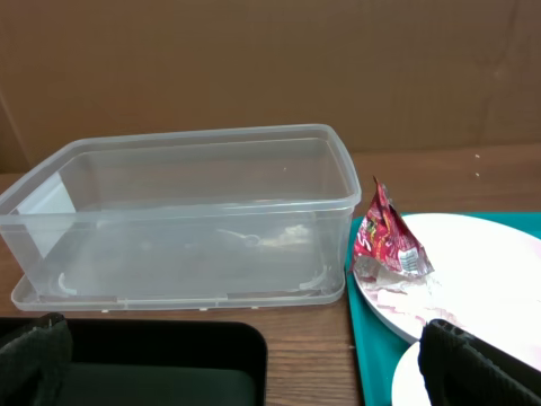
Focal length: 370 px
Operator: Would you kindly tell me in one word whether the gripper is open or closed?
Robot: Open
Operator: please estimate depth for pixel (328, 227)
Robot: In this image, the depth of pixel (328, 227) is roughly 11.2 inches.
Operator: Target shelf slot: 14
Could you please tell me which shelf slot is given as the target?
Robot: The target shelf slot is 14.
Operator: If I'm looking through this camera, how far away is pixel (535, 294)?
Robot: Relative to the camera, pixel (535, 294) sits at a depth of 12.4 inches.
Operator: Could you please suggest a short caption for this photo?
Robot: Tabletop with container, wrapper and plate
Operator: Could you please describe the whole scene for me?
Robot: A clear plastic container sits on a brown wooden surface in front of a brown backdrop, with a black tray in the near left corner. On the right, a crumpled red and silver wrapper rests at the edge of a white plate on a teal mat, with part of another white round item nearby. Dark gripper fingers show at the lower left and lower right.
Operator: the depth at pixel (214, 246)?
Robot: Measured from the camera, pixel (214, 246) is 11.7 inches away.
